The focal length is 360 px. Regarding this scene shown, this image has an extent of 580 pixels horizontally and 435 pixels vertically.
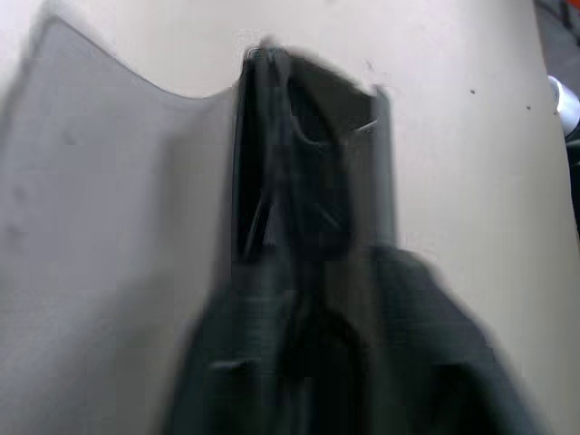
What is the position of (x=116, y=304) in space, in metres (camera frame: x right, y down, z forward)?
(-0.048, 0.023, 0.096)

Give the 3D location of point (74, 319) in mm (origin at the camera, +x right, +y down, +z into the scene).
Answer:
(-57, 26, 92)

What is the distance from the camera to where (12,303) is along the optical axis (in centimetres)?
9.0

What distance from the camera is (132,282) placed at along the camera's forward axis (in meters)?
0.099

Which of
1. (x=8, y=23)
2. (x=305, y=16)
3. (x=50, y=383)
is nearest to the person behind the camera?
(x=50, y=383)

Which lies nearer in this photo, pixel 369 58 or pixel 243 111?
pixel 243 111

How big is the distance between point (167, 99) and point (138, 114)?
11 millimetres

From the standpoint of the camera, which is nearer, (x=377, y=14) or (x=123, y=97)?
(x=123, y=97)

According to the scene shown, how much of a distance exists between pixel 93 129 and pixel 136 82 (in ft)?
0.075

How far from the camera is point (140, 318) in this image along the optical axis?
0.096 meters

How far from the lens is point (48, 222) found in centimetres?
9.8

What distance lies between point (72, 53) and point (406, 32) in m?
0.151

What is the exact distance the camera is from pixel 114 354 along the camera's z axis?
0.092 m

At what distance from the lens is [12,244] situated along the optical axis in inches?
3.68

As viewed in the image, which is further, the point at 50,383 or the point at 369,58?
the point at 369,58

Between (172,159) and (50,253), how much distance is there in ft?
0.143

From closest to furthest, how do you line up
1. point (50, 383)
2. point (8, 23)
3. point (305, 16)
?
point (50, 383) < point (8, 23) < point (305, 16)

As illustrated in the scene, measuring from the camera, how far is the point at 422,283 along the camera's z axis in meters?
0.074

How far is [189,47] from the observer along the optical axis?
13.2cm

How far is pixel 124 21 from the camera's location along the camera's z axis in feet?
0.414

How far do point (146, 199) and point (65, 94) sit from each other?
42 mm

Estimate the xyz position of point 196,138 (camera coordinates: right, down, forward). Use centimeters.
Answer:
(-3.3, -2.7, 12.0)

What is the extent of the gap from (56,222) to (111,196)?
0.62 inches
